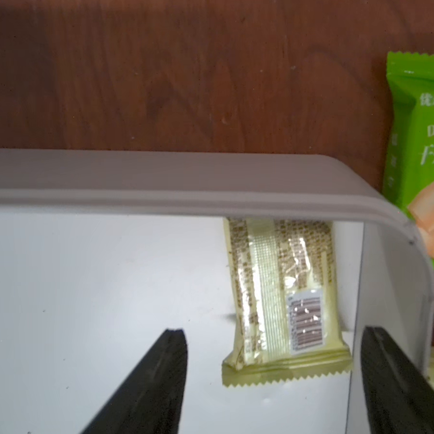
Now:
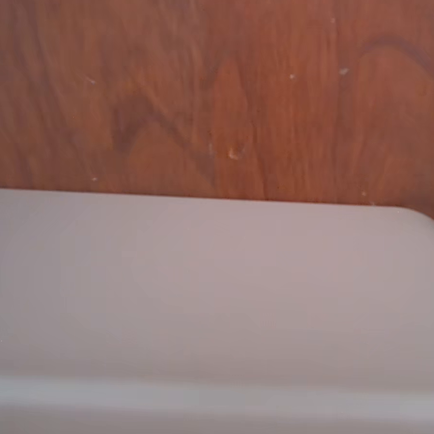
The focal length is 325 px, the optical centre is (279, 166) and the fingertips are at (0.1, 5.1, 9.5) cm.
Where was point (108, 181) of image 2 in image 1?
[142, 139]
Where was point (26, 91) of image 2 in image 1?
[92, 78]
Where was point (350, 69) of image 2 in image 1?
[297, 66]
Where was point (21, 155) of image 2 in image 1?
[84, 121]
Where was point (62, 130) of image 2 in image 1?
[113, 104]
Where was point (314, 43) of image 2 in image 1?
[274, 50]
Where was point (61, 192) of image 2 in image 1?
[108, 150]
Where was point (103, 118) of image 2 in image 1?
[141, 96]
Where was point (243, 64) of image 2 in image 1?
[231, 63]
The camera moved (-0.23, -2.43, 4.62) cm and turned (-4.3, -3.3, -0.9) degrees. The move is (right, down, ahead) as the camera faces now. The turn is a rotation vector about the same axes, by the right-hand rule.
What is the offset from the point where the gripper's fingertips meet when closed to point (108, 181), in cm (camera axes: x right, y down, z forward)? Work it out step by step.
In image 1: (142, 139)
Lens distortion: small
With the camera's turn undone = (142, 139) rotated by (4.3, 3.3, 0.9) degrees = (163, 113)
Disparity in y = 113 − 181 = -68 px
Pixels from centre = 113 − 166 = -53 px
Depth = (focal length × move down − pixels from centre × move ahead) ÷ disparity = (325 × (-2.43) − (-53) × 4.62) ÷ (-68) = (-789.75 − (-244.86)) ÷ (-68) = -544.89 ÷ (-68) = 8.0 cm
Right of the camera = (x − centre x) × depth ÷ focal length = (108 − 279) × 8.0 ÷ 325 = -4.2 cm
Down from the camera = (y − centre y) × depth ÷ focal length = (181 − 166) × 8.0 ÷ 325 = 0.4 cm
From the fingertips = (right, down, depth) − fingertips = (-4.2, 0.4, 8.0) − (0.1, 5.1, 9.5) = (-4.3, -4.7, -1.5) cm
Between the fingers? no
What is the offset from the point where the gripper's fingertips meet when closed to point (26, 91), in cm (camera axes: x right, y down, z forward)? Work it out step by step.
In image 1: (92, 78)
Lens distortion: small
With the camera's turn undone = (92, 78) rotated by (4.3, 3.3, 0.9) degrees = (114, 52)
Disparity in x = 114 − 26 = 88 px
Pixels from centre = 114 − 279 = -165 px
Depth = (focal length × move right − pixels from centre × move ahead) ÷ disparity = (325 × (-0.23) − (-165) × 4.62) ÷ 88 = (-74.75 − (-762.3)) ÷ 88 = 687.55 ÷ 88 = 7.8 cm
Right of the camera = (x − centre x) × depth ÷ focal length = (26 − 279) × 7.8 ÷ 325 = -6.1 cm
Down from the camera = (y − centre y) × depth ÷ focal length = (91 − 166) × 7.8 ÷ 325 = -1.8 cm
From the fingertips = (right, down, depth) − fingertips = (-6.1, -1.8, 7.8) − (0.1, 5.1, 9.5) = (-6.2, -6.9, -1.7) cm
Between the fingers? no
